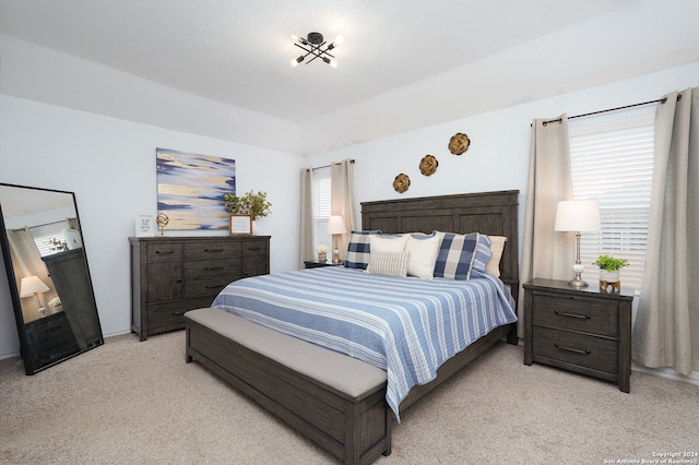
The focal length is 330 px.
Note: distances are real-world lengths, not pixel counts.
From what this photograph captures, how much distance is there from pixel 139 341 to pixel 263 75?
3.09m

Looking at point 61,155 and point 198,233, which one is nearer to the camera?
point 61,155

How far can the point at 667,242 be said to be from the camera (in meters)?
2.53

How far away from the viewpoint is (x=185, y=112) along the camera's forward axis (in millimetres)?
3973

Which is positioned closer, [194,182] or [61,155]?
[61,155]

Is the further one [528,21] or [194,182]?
[194,182]

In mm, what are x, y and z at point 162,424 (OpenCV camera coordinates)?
(-1128, 1155, 1971)

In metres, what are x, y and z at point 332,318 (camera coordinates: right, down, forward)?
(-0.10, 0.52, 1.97)

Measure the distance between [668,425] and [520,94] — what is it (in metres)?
2.84

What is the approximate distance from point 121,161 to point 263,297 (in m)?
2.66

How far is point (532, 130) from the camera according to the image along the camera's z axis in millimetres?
3203

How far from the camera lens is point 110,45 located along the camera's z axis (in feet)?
9.23

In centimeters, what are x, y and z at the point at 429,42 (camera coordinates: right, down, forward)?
(69, -163, 280)

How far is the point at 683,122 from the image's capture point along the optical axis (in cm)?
243

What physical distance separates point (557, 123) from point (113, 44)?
402 centimetres

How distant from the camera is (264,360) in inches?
76.6

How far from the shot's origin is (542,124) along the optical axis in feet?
10.3

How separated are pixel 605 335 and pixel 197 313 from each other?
321cm

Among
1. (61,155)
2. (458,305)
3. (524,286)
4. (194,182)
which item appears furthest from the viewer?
(194,182)

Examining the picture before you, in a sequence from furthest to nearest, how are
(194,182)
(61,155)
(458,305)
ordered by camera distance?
(194,182) → (61,155) → (458,305)

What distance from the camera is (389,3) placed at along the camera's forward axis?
2348 millimetres

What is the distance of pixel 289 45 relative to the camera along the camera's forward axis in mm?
2861

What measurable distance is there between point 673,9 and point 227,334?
3.78m
